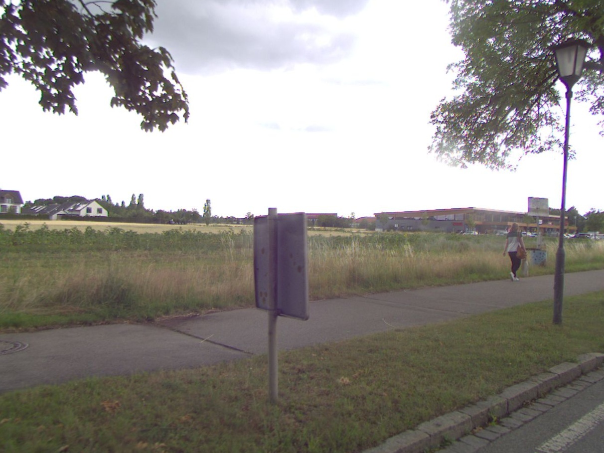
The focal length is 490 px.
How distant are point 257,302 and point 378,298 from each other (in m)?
2.72

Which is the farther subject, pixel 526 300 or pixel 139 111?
pixel 526 300

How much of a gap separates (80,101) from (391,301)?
747 cm

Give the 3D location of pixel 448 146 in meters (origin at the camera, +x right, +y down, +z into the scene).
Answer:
(3.35, -1.79, 11.94)

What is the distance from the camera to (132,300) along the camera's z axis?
791 centimetres

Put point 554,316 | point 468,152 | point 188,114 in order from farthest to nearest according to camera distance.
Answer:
point 468,152 > point 554,316 > point 188,114

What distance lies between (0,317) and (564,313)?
28.7ft

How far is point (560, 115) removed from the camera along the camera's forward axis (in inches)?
498

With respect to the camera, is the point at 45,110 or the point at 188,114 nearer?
the point at 188,114

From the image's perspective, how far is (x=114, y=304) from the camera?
773cm

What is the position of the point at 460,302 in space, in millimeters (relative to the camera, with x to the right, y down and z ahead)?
(3145, 1474, 10339)

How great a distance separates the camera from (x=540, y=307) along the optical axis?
951cm

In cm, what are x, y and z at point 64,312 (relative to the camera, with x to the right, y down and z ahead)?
(-359, 125, 712)

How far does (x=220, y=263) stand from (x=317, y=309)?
822cm

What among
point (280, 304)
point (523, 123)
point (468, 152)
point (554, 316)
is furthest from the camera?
point (523, 123)

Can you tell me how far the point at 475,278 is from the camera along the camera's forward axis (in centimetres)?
1492

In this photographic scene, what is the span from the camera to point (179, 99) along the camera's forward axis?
150 inches

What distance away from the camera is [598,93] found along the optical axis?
40.0 feet

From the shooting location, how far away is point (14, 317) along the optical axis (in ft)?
21.4

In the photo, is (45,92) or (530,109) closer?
(45,92)

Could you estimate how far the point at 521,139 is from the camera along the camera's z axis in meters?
14.3

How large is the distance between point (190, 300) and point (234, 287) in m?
1.41

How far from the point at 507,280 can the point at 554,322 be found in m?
7.44
